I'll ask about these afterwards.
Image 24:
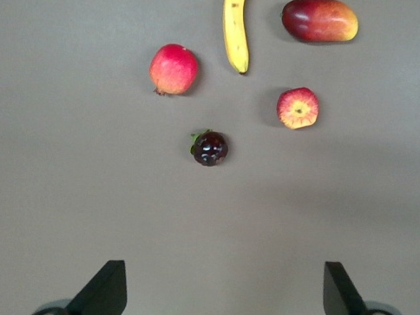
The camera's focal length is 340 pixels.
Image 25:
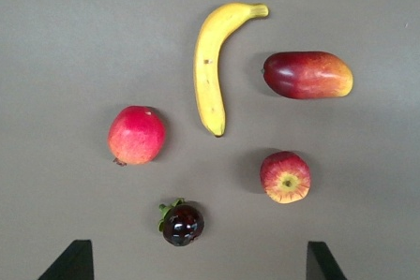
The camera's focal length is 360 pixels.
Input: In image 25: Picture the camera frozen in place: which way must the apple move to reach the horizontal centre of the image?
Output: left
